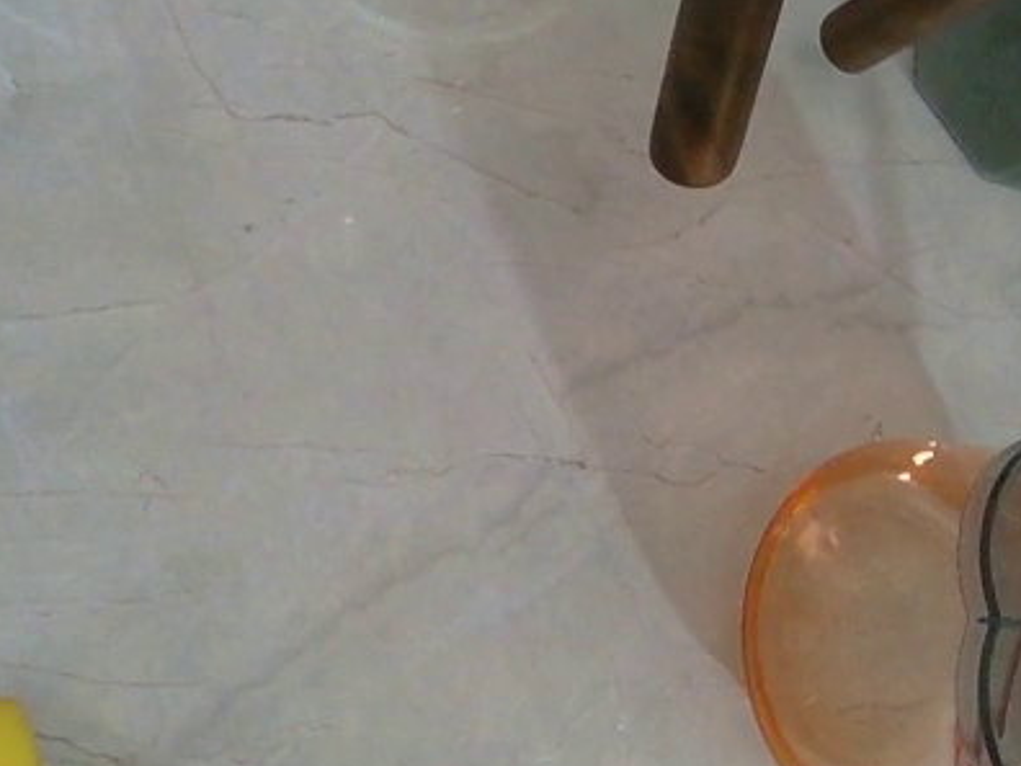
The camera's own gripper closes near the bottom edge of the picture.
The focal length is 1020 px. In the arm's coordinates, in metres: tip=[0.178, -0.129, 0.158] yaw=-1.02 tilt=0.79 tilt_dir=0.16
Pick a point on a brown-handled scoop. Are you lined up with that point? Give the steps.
Brown-handled scoop: pixel (720, 32)
Where the gripper would land if lowered straight down: (308, 687)
Error right in the image: about 0.068 m
Error up in the image: about 0.131 m
Image right, in the arm's axes = (cos(yaw), sin(yaw)) = (cos(-1.02), sin(-1.02)) = (0.523, -0.852)
Image up, in the arm's axes = (-sin(yaw), cos(yaw)) = (0.852, 0.523)
Move = error right * image right + error up * image up = 0.068 * (0.523, -0.852) + 0.131 * (0.852, 0.523) = (0.147, 0.011) m
Goal = tip + move = (0.178, -0.129) + (0.147, 0.011) = (0.325, -0.118) m
Length of the move = sqrt(0.147^2 + 0.011^2) = 0.147 m
Lined up (within 0.02 m)? 0.147 >= 0.02, so no
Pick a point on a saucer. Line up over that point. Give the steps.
Saucer: pixel (862, 677)
Where the gripper would land if lowered straight down: (308, 687)
Error right in the image: about 0.144 m
Error up in the image: about 0.000 m
Image right, in the arm's axes = (cos(yaw), sin(yaw)) = (cos(-1.02), sin(-1.02)) = (0.523, -0.852)
Image up, in the arm's axes = (-sin(yaw), cos(yaw)) = (0.852, 0.523)
Move = error right * image right + error up * image up = 0.144 * (0.523, -0.852) + 0.000 * (0.852, 0.523) = (0.075, -0.123) m
Goal = tip + move = (0.178, -0.129) + (0.075, -0.123) = (0.253, -0.252) m
Length of the move = sqrt(0.075^2 + (-0.123)^2) = 0.144 m
Lined up before the move (within 0.02 m)? 0.144 >= 0.02, so no
